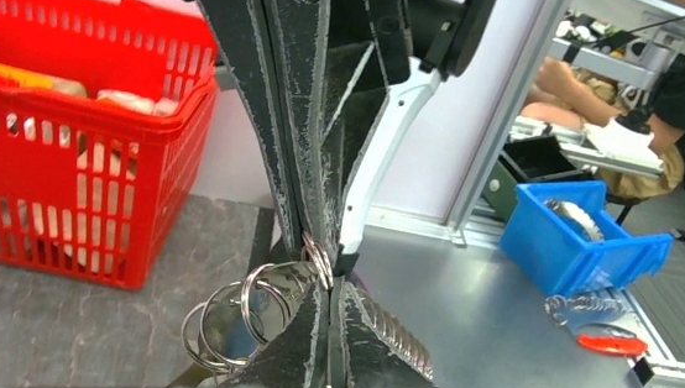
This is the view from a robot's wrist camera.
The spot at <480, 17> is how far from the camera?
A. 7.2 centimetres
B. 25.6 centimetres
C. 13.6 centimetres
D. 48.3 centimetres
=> D
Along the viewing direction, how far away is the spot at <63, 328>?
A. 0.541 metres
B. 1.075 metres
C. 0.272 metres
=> A
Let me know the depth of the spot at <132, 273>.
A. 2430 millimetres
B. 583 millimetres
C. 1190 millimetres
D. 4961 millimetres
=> B
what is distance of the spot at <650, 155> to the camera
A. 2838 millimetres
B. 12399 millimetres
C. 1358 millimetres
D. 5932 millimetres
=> C
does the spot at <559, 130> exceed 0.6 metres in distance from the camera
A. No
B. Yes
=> B
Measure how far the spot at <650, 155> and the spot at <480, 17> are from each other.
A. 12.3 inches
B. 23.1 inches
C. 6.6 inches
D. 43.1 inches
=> D
